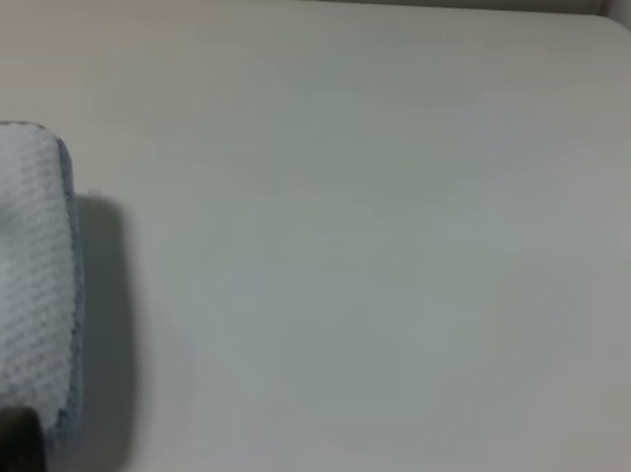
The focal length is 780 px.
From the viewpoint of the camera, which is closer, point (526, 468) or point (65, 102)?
point (526, 468)

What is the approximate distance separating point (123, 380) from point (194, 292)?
2.72 inches

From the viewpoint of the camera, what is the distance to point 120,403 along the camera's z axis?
0.407 m

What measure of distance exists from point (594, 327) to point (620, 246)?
0.075m

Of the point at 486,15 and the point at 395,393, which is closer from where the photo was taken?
the point at 395,393

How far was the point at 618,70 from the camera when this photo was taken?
0.650 meters

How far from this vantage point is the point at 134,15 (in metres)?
0.643

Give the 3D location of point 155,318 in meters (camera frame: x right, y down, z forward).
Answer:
(-0.092, 0.047, 0.446)

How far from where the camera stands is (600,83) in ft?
2.088

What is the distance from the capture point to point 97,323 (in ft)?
1.443

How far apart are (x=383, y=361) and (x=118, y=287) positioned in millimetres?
161

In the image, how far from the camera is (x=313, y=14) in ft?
2.190

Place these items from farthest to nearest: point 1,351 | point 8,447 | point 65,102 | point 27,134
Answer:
point 65,102, point 27,134, point 1,351, point 8,447

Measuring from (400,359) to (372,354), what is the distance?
0.016m

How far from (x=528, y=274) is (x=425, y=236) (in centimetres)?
6.8

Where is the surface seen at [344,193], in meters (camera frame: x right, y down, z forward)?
(0.019, -0.029, 0.527)

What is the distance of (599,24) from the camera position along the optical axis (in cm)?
69.4

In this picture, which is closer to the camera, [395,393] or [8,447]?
[8,447]

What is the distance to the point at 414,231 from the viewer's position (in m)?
0.509

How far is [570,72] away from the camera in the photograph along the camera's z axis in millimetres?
644

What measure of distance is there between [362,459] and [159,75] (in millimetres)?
339

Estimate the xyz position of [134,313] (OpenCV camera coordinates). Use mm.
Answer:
(-104, 44, 447)

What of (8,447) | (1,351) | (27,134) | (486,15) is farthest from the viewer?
(486,15)
